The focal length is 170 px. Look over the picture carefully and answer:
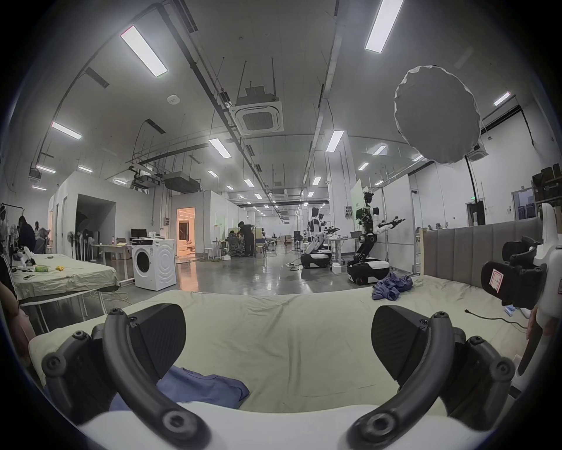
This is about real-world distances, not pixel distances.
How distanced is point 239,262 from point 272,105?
4994 mm

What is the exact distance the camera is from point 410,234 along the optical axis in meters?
2.36

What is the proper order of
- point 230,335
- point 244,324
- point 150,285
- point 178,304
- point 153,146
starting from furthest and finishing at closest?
point 153,146, point 150,285, point 178,304, point 244,324, point 230,335

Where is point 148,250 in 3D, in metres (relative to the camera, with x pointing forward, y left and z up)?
(2.071, 2.096, -0.390)

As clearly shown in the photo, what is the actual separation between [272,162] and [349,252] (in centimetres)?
587.6

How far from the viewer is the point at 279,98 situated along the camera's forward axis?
15.022ft

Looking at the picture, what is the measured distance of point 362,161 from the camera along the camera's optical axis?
784.8 centimetres

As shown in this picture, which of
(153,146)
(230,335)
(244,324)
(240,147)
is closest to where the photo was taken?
(230,335)

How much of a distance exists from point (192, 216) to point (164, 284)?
19.900ft

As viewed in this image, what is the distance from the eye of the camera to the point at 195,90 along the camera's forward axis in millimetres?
3525

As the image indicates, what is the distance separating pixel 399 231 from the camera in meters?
2.75

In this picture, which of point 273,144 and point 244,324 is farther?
point 273,144

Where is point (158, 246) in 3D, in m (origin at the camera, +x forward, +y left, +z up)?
(2.210, 1.984, -0.332)

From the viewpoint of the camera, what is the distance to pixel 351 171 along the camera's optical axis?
20.880ft

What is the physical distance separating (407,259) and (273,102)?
3896mm

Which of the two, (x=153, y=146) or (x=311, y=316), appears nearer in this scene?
(x=311, y=316)

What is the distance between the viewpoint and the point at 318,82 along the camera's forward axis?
3.76m

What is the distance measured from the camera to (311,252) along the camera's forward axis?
4565 mm

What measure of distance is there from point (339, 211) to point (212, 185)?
6500 millimetres

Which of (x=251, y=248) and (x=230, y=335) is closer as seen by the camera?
(x=230, y=335)

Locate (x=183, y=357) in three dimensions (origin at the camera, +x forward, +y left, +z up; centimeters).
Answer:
(34.4, 29.9, -40.3)

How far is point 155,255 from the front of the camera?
2.12m

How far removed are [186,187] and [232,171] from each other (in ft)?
8.52
